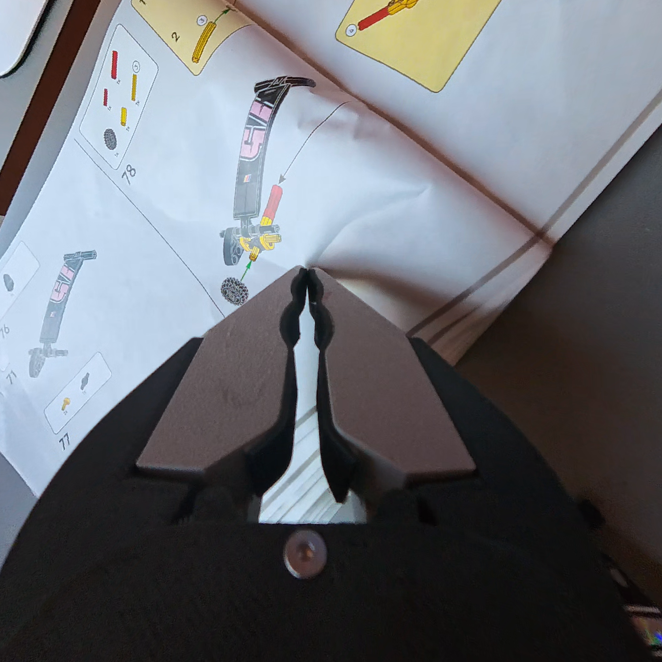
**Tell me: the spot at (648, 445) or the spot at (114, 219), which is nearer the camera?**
spot at (648, 445)

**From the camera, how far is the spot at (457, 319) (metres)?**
0.129

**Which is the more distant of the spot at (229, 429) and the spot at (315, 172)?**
spot at (315, 172)

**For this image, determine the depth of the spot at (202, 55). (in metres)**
0.133

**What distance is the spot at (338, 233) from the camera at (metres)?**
0.133

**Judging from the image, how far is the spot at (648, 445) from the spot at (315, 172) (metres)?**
0.146

